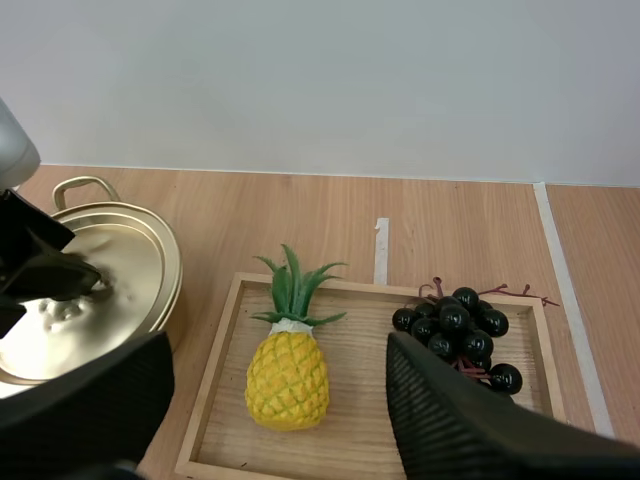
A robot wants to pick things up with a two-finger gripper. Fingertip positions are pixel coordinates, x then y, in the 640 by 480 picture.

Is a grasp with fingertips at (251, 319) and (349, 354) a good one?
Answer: Yes

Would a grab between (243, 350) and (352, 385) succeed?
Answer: Yes

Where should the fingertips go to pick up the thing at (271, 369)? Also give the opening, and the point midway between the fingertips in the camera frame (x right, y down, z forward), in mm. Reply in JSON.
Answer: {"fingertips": [[253, 335], [341, 350]], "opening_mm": 69, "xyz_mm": [-19, 75, 292]}

